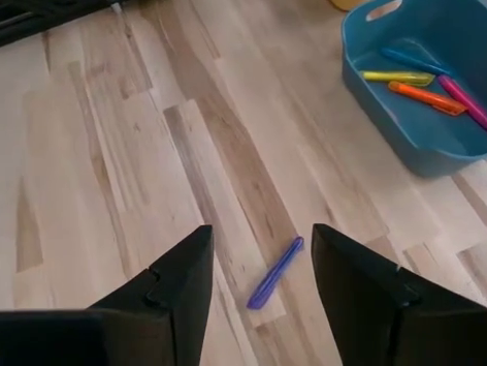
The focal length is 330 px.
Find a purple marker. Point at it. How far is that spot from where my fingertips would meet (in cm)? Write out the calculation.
Where the fingertips would meet: at (266, 237), depth ≈ 10.9 cm
Purple marker: at (274, 273), depth ≈ 34.0 cm
Forward = object depth − fingertip depth = 34.0 − 10.9 = 23.1 cm
Right of the fingertips ≈ 3.1 cm
Down from the fingertips ≈ 7.6 cm
Distance = √(forward² + right² + down²) = √(23.1² + 3.1² + 7.6²) = 24.5 cm
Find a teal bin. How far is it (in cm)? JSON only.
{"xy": [434, 88], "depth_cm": 40.3}
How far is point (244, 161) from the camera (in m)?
0.395
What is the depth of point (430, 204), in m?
0.354
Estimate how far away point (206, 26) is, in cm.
48.2
